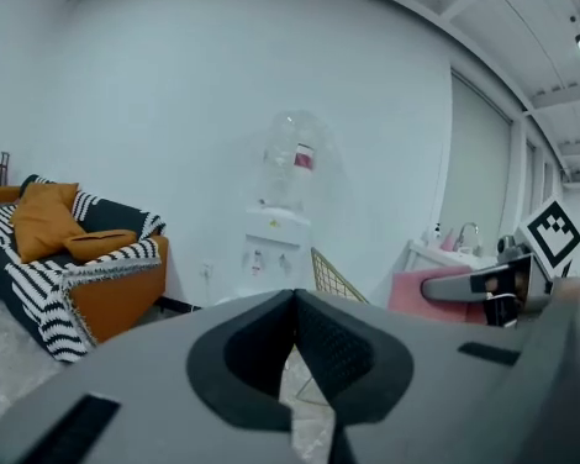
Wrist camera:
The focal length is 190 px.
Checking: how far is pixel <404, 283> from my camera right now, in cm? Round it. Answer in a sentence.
In camera coordinates, pixel <404, 283> has a depth of 22 cm.
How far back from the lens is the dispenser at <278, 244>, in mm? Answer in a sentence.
Along the camera's viewing axis, the dispenser at <278, 244> is 829 mm out.
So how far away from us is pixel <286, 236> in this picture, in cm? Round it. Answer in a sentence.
Along the camera's viewing axis, pixel <286, 236> is 79 cm out.
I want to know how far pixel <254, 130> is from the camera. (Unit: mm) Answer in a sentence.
The z-distance from the camera to pixel <254, 130> is 931 mm.
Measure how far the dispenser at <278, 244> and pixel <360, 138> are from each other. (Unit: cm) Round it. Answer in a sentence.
The distance from the dispenser at <278, 244> to pixel <360, 138> is 80 cm.
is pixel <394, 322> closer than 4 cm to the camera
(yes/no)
No
